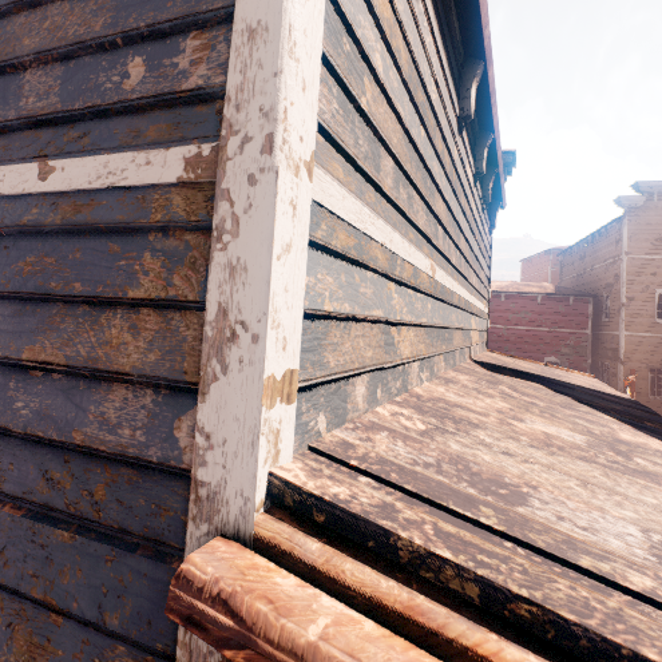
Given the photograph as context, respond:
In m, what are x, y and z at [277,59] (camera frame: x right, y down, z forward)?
(-0.13, -0.67, 1.02)

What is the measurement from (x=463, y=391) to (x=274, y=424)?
2.25 meters

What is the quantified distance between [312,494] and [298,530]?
0.09m

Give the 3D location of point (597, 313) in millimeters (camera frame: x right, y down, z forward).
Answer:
(15911, -1080, 24519)

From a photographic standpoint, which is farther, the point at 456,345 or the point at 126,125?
the point at 456,345

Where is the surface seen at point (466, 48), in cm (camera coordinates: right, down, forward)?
(120, -251, 354)

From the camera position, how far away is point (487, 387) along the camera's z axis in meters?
3.43

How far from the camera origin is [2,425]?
4.70 ft

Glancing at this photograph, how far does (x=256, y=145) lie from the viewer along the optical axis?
1.04 metres

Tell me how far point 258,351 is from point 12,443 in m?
0.96

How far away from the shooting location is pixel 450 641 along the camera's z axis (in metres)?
0.86

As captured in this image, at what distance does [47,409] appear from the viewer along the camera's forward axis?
1.36 m

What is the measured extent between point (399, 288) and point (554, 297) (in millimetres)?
25935

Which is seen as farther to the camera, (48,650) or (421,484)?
(48,650)

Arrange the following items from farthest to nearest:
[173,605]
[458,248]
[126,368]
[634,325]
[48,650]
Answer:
[634,325] → [458,248] → [48,650] → [126,368] → [173,605]

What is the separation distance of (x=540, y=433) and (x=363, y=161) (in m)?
1.72

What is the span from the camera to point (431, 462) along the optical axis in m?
1.44

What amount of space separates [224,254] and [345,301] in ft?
1.81

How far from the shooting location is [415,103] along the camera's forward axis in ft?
7.35

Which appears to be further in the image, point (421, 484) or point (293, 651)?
point (421, 484)

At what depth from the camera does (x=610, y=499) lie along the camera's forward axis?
154 centimetres

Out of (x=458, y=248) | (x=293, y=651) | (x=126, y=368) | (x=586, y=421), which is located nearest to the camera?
(x=293, y=651)

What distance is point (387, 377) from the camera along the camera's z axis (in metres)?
2.09
